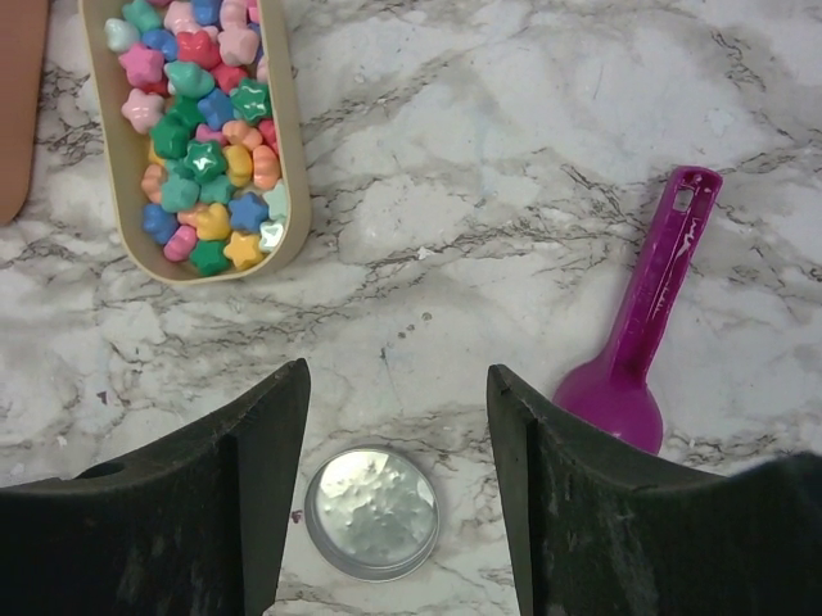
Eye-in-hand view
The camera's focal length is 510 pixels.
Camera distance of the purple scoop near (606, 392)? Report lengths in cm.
26.4 cm.
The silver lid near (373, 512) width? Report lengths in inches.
3.4 in.
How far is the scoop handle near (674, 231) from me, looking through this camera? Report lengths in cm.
25.6 cm.
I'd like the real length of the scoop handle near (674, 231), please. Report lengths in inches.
4.3 in.
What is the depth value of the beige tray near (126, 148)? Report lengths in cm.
28.3 cm.
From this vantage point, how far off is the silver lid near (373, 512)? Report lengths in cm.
31.8 cm.
